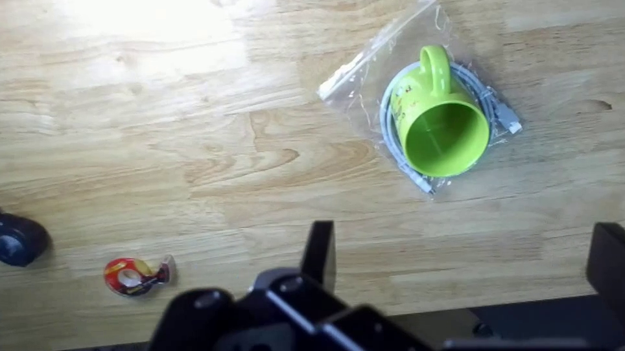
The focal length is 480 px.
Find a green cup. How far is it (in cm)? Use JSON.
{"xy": [441, 120], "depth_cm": 54.9}
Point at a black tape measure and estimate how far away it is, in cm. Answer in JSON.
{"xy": [17, 236], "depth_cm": 58.4}
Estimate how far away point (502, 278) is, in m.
0.66
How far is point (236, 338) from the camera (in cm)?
10.9
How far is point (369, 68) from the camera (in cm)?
52.7
